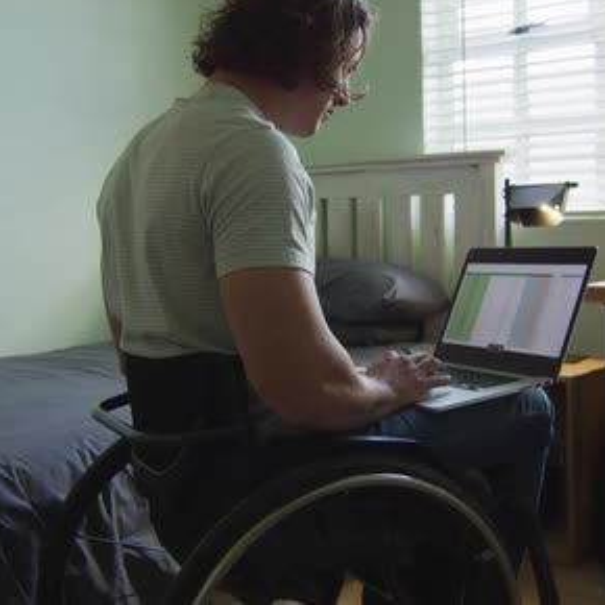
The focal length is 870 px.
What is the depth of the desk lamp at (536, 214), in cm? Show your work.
Opposite edges: (504, 186), (577, 186)
Real size ~ 20.6 cm
Size in the image = 577 - 504 = 73 px
Distance from the camera = focal length * real size / size in the image = 870 * 20.6 / 73 = 245.5 cm
